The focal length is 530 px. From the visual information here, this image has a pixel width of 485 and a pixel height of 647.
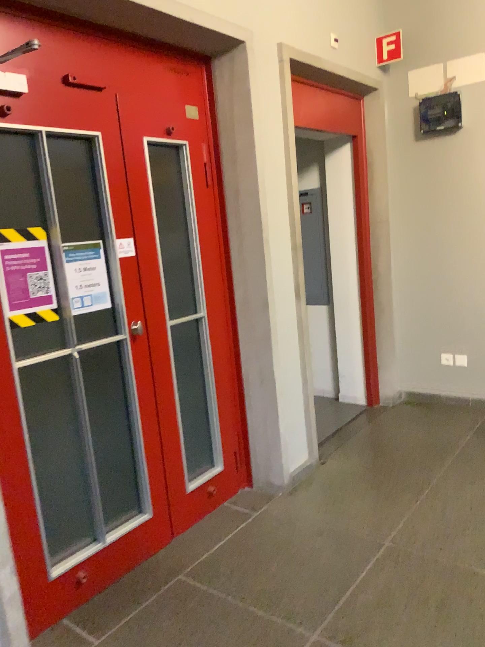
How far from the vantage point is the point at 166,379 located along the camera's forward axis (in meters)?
2.53

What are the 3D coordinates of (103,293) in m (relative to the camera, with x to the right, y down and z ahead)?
(-0.60, -0.10, 2.34)

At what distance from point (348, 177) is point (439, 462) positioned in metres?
2.14

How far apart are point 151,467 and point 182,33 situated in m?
2.00

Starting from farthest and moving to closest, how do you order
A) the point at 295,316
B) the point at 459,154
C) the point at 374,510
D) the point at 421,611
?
the point at 459,154, the point at 295,316, the point at 374,510, the point at 421,611

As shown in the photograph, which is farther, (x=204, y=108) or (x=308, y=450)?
(x=308, y=450)

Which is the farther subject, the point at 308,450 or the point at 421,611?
the point at 308,450

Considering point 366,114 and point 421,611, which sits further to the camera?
point 366,114

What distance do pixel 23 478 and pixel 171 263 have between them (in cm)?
147

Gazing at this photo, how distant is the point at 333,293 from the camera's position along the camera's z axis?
4371mm

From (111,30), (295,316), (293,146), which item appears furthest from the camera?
(293,146)

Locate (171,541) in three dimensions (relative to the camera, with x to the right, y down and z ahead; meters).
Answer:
(-0.34, 1.11, 2.63)

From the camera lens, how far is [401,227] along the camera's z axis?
13.8 ft

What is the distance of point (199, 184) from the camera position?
2.79 metres

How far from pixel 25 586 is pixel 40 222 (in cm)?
234

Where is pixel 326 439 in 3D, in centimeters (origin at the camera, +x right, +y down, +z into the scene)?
(59, 86, 374)

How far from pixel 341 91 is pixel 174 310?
1.86m

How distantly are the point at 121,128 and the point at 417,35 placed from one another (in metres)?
2.64

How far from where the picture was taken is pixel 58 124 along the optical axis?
2070 mm

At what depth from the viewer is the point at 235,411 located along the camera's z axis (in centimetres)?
300

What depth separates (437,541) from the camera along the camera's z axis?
2.46m

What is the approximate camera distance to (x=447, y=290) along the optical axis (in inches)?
159

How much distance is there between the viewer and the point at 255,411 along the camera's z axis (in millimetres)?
3008
